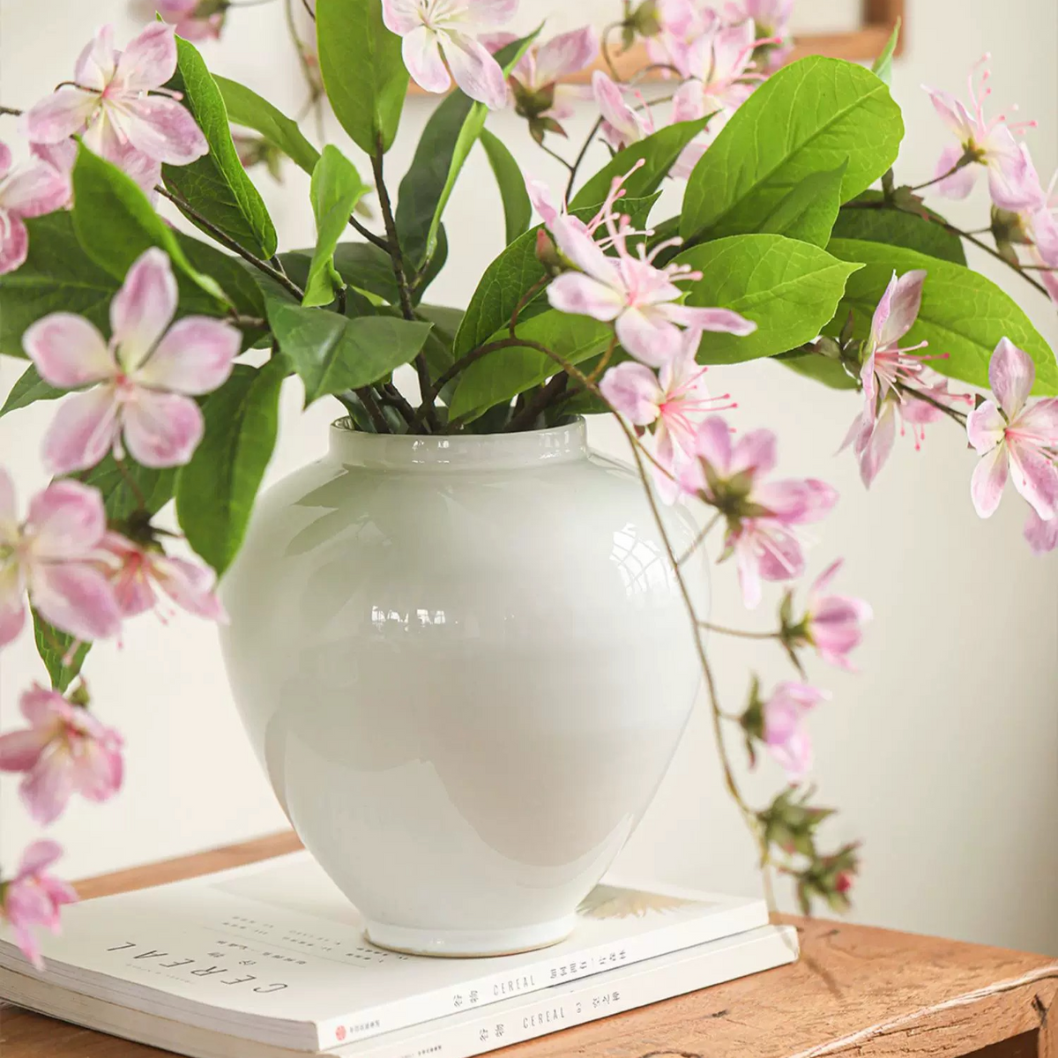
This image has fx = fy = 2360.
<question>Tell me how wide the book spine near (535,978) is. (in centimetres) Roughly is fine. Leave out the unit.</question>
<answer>1</answer>
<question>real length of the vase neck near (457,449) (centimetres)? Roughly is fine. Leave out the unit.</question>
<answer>11</answer>
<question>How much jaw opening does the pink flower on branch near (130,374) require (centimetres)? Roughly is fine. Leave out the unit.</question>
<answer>7</answer>
